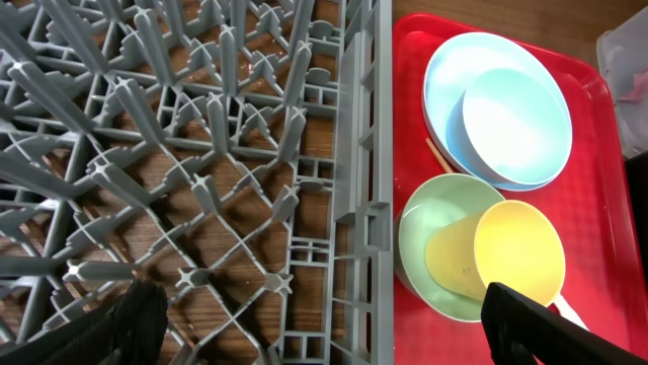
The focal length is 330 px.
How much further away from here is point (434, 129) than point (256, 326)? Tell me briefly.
7.0 cm more distance.
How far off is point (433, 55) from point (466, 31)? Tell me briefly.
It's about 7.7 cm.
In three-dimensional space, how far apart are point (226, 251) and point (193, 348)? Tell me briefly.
~7.1 cm
